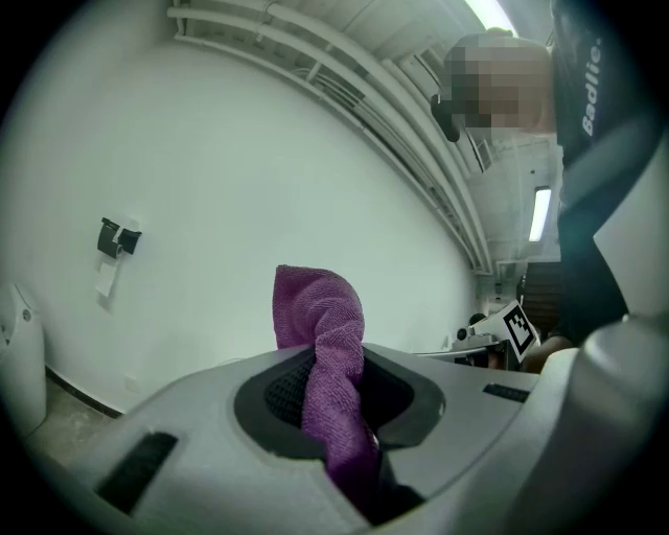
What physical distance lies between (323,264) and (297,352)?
0.855 metres

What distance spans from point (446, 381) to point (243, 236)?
83.2 centimetres

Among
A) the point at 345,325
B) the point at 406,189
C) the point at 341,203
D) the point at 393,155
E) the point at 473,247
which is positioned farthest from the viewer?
the point at 473,247

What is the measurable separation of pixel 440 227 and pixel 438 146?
122.0 centimetres

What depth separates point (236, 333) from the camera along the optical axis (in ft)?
2.169

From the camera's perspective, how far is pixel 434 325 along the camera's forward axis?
1807 millimetres

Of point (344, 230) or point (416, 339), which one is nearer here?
point (344, 230)

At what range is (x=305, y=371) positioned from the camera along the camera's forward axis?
3.04 inches

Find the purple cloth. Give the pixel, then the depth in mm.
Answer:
(326, 344), 83 mm

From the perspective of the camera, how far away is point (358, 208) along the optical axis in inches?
43.30

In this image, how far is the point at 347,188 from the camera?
105.0cm

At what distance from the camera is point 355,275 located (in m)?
1.074

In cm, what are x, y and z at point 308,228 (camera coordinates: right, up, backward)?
(-14.6, 22.4, -88.9)

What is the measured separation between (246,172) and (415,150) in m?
1.450

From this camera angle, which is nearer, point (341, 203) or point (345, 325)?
point (345, 325)

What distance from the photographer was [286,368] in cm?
6.9

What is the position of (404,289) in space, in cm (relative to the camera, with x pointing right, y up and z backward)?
(64.9, -21.3, -139.4)

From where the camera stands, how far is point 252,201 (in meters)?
0.714
